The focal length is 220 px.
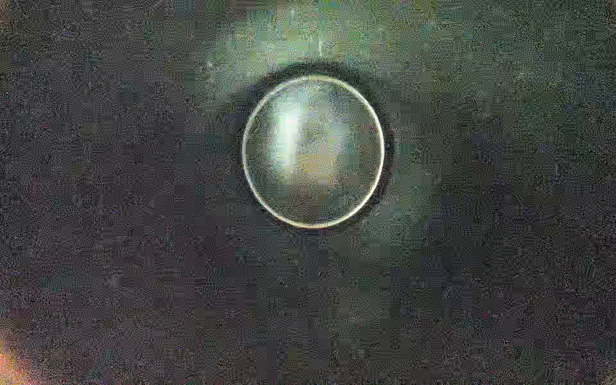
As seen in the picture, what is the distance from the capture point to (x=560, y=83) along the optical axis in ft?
0.204

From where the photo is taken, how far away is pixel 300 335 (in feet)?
0.241
